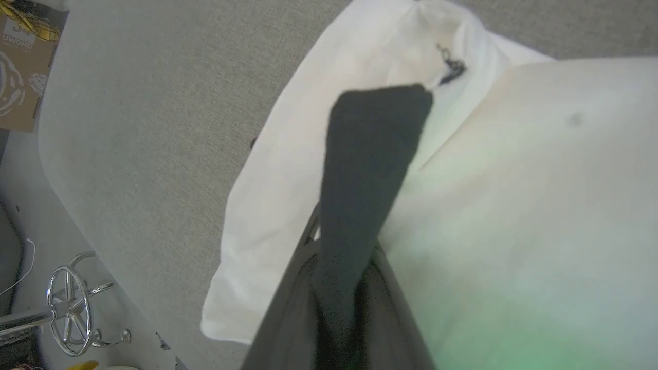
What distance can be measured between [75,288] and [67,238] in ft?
1.225

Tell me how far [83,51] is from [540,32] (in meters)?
0.368

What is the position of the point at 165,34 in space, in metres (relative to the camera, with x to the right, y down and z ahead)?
(-0.126, -0.115, 0.188)

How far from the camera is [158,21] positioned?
0.192m

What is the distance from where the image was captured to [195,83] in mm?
175

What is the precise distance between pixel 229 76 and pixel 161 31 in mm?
86

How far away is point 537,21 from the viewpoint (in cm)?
9.8

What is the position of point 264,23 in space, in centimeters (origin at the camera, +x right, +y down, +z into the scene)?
(-3.9, -9.8, 15.2)

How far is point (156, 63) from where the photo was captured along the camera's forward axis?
7.58 inches

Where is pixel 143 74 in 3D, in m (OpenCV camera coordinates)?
(-0.151, -0.089, 0.200)

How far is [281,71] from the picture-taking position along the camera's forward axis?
0.486ft

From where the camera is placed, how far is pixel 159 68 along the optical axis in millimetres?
191

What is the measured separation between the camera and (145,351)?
86.9 centimetres

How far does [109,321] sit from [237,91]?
1.309m

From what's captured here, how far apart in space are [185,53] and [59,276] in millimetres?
1204

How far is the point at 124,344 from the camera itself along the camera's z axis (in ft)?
3.025

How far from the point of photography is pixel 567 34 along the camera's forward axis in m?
0.093
